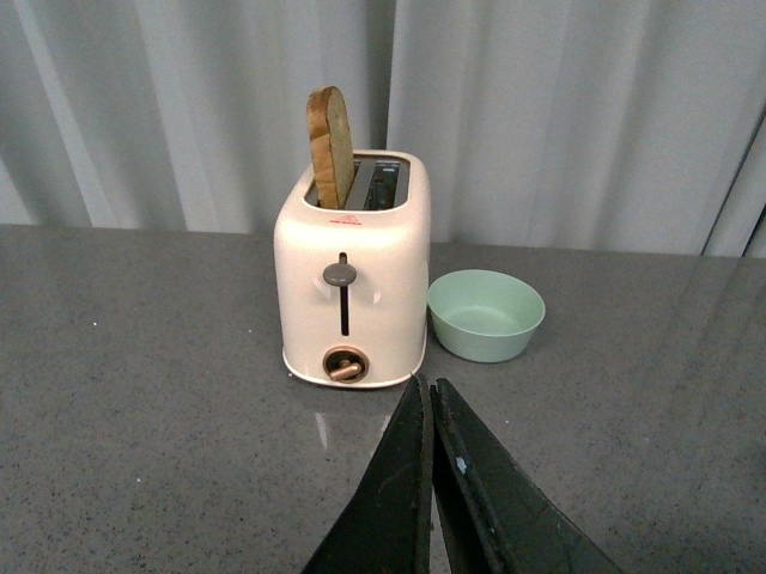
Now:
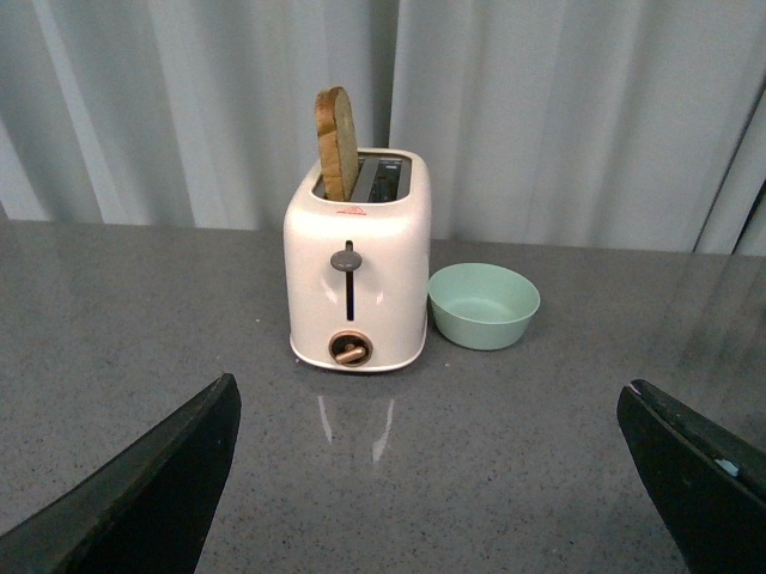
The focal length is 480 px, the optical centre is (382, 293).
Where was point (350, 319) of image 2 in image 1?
[345, 334]
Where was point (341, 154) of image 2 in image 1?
[335, 159]
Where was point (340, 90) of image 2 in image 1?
[334, 90]
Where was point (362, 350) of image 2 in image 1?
[357, 367]
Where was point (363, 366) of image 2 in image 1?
[359, 382]
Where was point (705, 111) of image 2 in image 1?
[716, 109]
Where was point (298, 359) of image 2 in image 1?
[291, 374]
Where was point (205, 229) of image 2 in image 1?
[196, 232]
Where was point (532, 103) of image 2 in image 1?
[535, 101]
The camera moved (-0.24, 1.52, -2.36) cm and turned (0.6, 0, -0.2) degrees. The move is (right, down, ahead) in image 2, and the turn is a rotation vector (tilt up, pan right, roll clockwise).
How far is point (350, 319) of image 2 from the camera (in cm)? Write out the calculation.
In image 1: (345, 334)
Lens distortion: small
With the camera's turn undone = (345, 334) rotated by (-0.6, 0, 0.2) degrees = (345, 339)
Shift in y = 339 - 319 = 20 px
Pixels from centre = 339 - 293 = 46 px
Depth = (focal length × move down - pixels from centre × move ahead) / shift = (480 × 1.52 - 46 × (-2.36)) / 20 = (729.6 - (-108.56)) / 20 = 838.16 / 20 = 41.9 cm
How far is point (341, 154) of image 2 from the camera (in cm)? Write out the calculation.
In image 1: (335, 159)
Lens distortion: small
With the camera's turn undone = (335, 159) rotated by (-0.6, 0, 0.2) degrees = (336, 164)
Shift in y = 164 - 154 = 10 px
Pixels from centre = 164 - 293 = -129 px
Depth = (focal length × move down - pixels from centre × move ahead) / shift = (480 × 1.52 - (-129) × (-2.36)) / 10 = (729.6 - 304.44) / 10 = 425.16 / 10 = 42.5 cm
